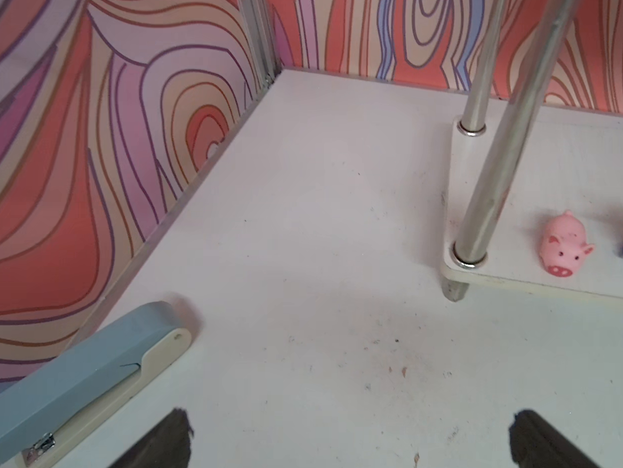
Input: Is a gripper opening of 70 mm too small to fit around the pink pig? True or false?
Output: false
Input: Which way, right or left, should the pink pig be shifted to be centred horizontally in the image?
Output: left
